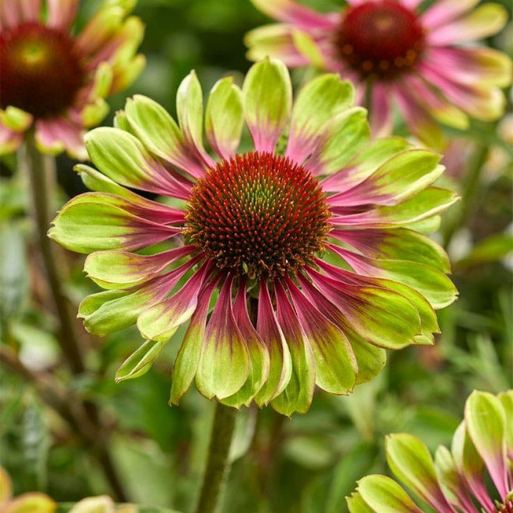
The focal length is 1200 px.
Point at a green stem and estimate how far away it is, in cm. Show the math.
Pixel: (62, 305)
Opposite edges: (28, 137), (118, 497)
Size in pixels = √((118 − 28)² + (497 − 137)²) = 371 px
Physical size ≈ 12.8 cm
Distance from the camera = focal length × physical size ÷ size in pixels = 1200 × 12.8 ÷ 371 = 41.4 cm
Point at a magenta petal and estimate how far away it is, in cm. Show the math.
Pixel: (298, 358)
Opposite edges: (277, 280), (300, 411)
Size in pixels = √((300 − 277)² + (411 − 280)²) = 133 px
Physical size ≈ 3.1 cm
Distance from the camera = focal length × physical size ÷ size in pixels = 1200 × 3.1 ÷ 133 = 28.0 cm
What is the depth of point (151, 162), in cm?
30.6
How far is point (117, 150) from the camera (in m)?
0.292
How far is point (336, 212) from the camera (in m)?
0.319
